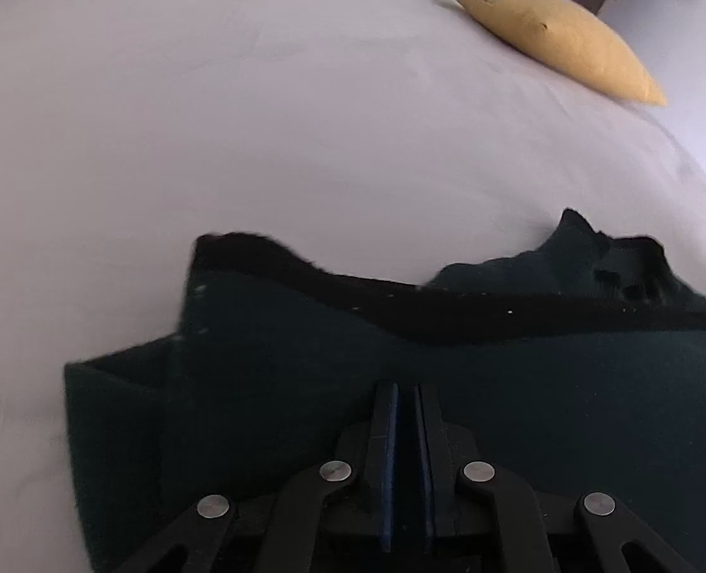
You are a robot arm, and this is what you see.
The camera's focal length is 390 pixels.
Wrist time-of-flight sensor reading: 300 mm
How far is the white bed @ column 220, row 138 from me, looking through this camera? Tell me briefly. Answer: Depth: 7.6 inches.
Which is nearer in depth, point column 504, row 299 or point column 293, row 134? Tell me briefly. Answer: I'd say point column 504, row 299.
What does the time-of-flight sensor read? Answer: 300 mm
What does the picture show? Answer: A black gripper is positioned over dark green fabric on a pale cloth surface, with a yellow cushion-like object in the background.
Which has the larger distance to the camera, the yellow pillow @ column 557, row 38 or the dark green garment @ column 535, row 385? Tell me briefly. Answer: The more distant is the yellow pillow.
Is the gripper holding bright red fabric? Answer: No, the fabric by the gripper is dark green.
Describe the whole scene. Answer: A black gripper with silver rivets reaches over dark green fabric with a black edge. The fabric lies on a pale, sheet-like surface. A yellow, pointed, cushion-like object sits in the upper right.
